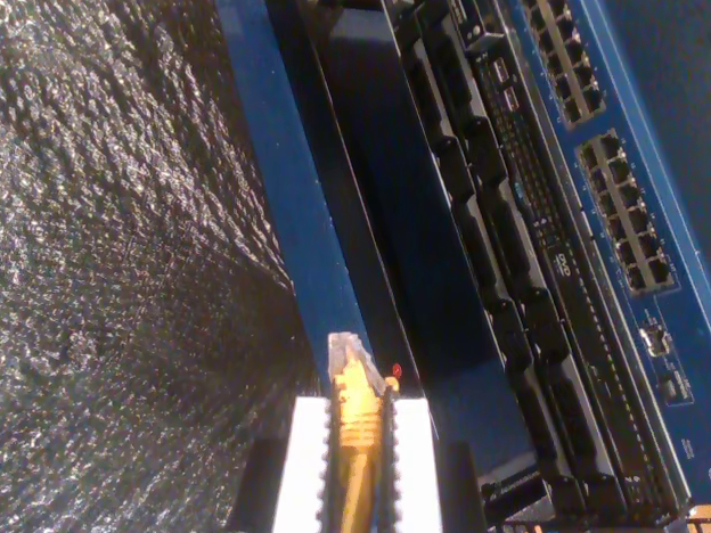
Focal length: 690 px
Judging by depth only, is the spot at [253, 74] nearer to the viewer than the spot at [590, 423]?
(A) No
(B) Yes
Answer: A
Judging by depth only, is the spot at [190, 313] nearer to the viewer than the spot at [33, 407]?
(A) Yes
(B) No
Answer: B
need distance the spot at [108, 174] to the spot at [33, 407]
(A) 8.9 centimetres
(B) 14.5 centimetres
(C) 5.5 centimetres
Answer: B
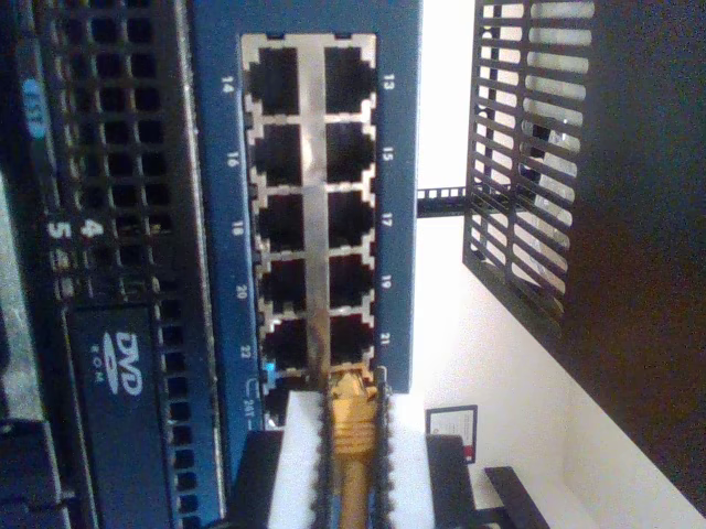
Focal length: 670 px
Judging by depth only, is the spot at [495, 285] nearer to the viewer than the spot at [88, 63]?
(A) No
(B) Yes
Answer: A
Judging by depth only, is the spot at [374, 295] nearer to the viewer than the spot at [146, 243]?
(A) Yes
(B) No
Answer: B
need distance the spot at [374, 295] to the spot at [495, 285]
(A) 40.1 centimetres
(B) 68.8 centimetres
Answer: A
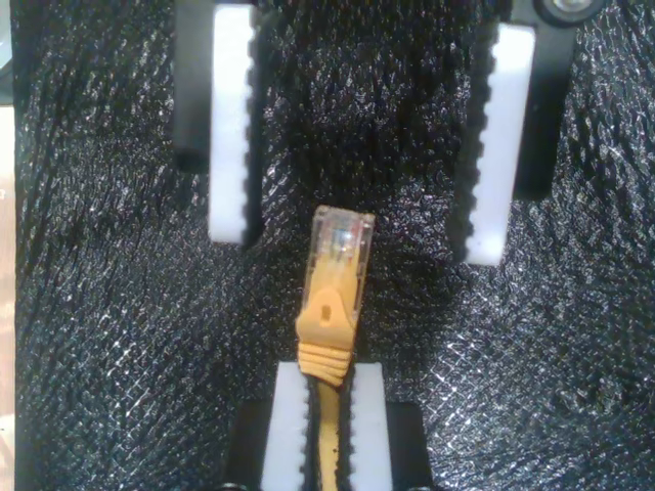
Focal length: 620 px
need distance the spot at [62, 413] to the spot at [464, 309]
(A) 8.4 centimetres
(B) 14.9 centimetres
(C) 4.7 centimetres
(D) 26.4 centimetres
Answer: D
